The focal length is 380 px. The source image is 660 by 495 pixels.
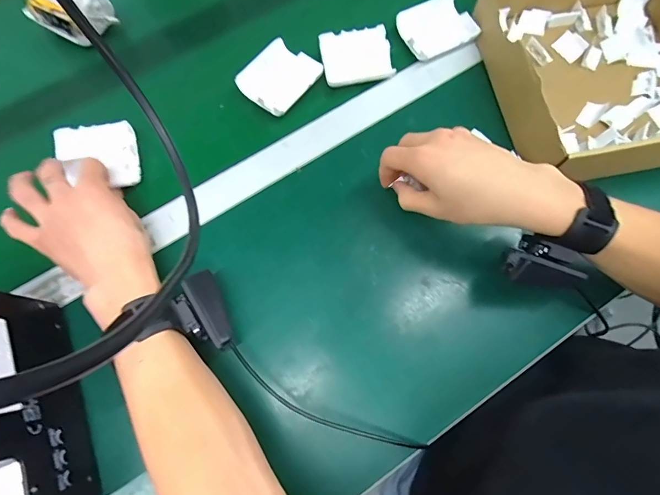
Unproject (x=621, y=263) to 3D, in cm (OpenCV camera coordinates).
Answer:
(23.6, 1.2, 30.9)

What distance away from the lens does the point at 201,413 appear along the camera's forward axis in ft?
0.898

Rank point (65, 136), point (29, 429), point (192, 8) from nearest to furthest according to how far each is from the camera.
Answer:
point (29, 429), point (65, 136), point (192, 8)

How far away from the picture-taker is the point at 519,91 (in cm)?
38.9

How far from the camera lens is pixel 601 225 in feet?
0.947

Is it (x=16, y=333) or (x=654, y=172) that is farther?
(x=654, y=172)

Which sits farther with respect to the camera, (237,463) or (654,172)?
(654,172)

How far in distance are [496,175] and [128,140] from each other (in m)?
0.366

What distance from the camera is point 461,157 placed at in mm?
304

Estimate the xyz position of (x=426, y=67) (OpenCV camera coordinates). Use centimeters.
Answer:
(11.5, -21.4, 45.3)

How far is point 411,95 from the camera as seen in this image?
1.534ft

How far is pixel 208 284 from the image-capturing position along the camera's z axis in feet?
1.152

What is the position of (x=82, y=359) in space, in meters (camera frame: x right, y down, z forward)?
(-0.067, 0.030, 0.105)

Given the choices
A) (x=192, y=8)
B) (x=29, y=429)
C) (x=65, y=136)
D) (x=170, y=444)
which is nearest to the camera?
(x=170, y=444)

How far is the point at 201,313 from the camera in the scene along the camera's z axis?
335 mm

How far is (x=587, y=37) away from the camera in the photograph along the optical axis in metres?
0.457

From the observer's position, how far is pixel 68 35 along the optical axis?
1.509 feet

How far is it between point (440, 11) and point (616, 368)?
42.0 centimetres

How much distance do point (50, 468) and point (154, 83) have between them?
911mm

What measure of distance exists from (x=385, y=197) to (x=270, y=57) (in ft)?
0.690

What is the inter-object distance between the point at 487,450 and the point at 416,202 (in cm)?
24.2

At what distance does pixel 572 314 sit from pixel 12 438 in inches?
18.74

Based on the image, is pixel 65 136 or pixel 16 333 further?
pixel 65 136
